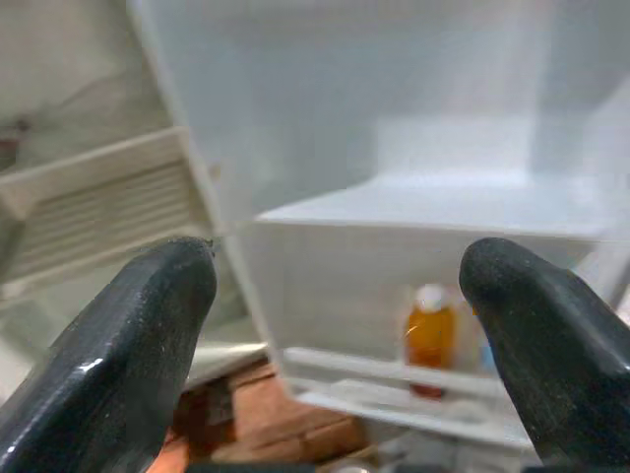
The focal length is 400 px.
the spot at column 339, row 178 depth from viewpoint	40.6 cm
greater camera distance (the spot at column 588, row 295, the spot at column 560, row 164)	the spot at column 560, row 164
3D distance between the spot at column 233, row 381 and the spot at column 234, row 398	3.0 cm
deeper of the spot at column 365, row 398 and the spot at column 234, row 398	the spot at column 234, row 398
nearest to cam (the spot at column 572, row 310|the spot at column 233, row 381)	the spot at column 572, row 310
